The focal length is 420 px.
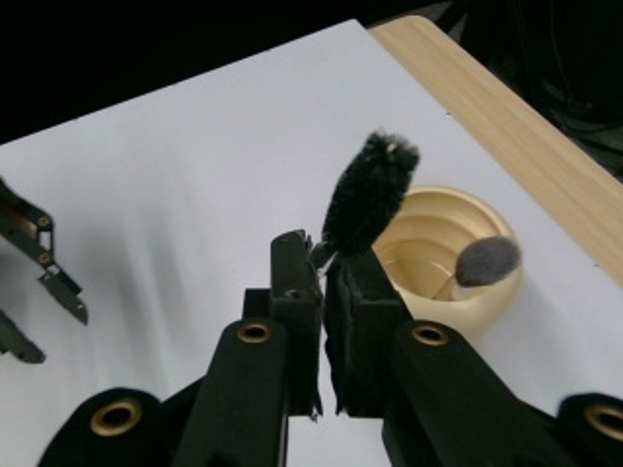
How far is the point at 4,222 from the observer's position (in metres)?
0.232

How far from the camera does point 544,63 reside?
1.370 m

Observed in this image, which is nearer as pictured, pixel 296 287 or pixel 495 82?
pixel 296 287

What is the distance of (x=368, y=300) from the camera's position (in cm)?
7.5

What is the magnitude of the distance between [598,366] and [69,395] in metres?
0.395

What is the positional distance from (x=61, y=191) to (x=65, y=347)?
0.575 ft

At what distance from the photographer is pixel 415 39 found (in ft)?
1.849

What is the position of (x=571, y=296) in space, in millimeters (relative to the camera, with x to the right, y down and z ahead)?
(200, 49, 345)

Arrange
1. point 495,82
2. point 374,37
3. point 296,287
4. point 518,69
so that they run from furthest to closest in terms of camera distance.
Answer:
point 518,69, point 374,37, point 495,82, point 296,287

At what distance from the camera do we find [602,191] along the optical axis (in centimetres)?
42.6

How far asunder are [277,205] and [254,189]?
3.1 centimetres

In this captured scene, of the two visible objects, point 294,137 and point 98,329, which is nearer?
point 98,329

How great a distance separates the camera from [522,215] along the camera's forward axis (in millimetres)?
388

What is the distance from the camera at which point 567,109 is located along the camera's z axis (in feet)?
4.585

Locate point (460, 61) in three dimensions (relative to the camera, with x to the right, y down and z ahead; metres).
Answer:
(0.181, -0.212, 0.535)

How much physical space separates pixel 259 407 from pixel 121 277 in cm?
35.8

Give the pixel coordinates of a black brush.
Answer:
[368,199]

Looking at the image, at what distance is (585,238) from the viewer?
0.400 m
